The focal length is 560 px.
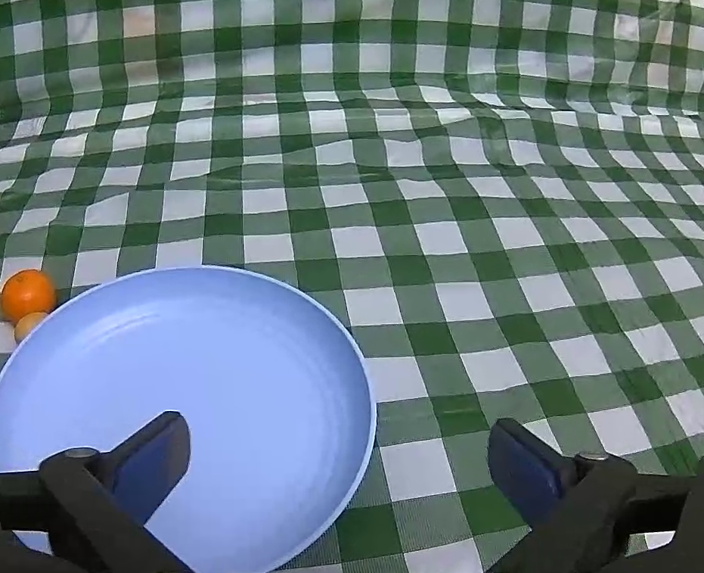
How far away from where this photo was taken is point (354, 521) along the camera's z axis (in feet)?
0.816

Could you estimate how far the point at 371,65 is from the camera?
582 mm

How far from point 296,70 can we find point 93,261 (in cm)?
31.8

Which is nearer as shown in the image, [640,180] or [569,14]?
[640,180]

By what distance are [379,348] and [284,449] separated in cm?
9.1

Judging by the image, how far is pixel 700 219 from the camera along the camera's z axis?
46.4 cm

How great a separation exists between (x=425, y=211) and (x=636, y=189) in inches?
8.98

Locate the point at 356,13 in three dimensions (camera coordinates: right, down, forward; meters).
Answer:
(0.006, -0.286, 0.545)

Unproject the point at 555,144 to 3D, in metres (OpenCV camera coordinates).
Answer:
(0.203, -0.141, 0.527)

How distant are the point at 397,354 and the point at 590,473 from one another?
24.7 cm

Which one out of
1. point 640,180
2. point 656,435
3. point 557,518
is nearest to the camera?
point 557,518

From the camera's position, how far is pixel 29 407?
26.2 cm

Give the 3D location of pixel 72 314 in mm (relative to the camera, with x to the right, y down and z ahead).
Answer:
(-163, 16, 301)

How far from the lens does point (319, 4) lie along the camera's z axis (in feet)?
1.748

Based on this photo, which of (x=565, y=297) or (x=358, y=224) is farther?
(x=358, y=224)

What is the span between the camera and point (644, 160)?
1.749 ft

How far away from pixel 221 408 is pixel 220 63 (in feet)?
1.325

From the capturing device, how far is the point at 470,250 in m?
0.402

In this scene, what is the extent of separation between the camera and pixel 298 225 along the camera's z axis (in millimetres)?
409

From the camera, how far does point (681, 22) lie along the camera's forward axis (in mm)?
577

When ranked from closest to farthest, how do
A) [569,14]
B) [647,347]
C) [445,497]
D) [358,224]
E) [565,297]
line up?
[445,497], [647,347], [565,297], [358,224], [569,14]

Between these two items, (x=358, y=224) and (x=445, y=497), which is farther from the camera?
(x=358, y=224)

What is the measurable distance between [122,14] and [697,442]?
2.025 ft
